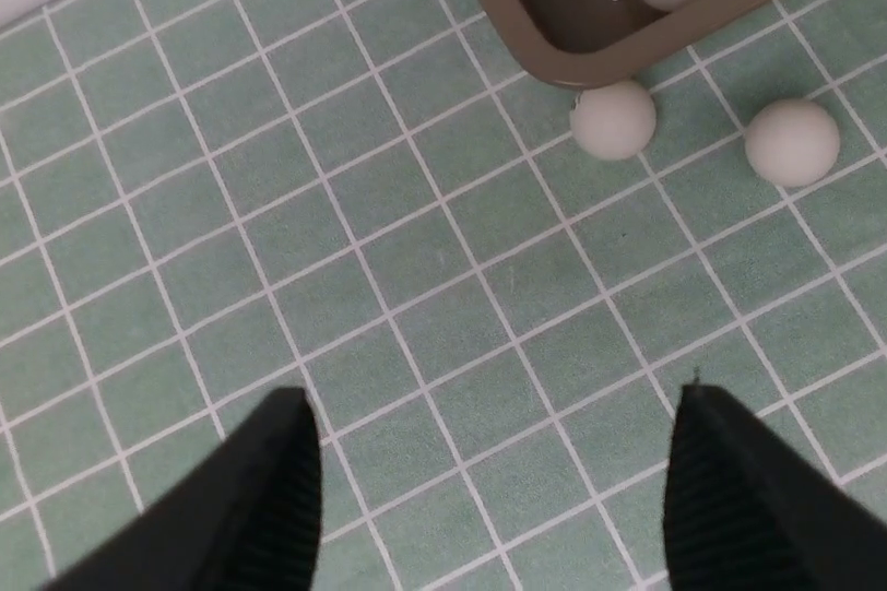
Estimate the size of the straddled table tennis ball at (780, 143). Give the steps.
Physical span ≈ 4.0 cm
Opposite edges: (745, 143), (839, 143)
Span in the image = 839 − 745 = 94 px
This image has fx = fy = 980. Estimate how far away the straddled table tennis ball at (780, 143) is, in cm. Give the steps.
Depth = focal length × physical span / span in the image = 980 × 4.0 / 94 = 41.7 cm
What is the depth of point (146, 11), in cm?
53.3
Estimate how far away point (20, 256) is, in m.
0.505
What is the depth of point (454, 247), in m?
0.476
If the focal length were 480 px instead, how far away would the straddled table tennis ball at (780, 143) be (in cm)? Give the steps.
Depth = focal length × physical span / span in the image = 480 × 4.0 / 94 = 20.4 cm
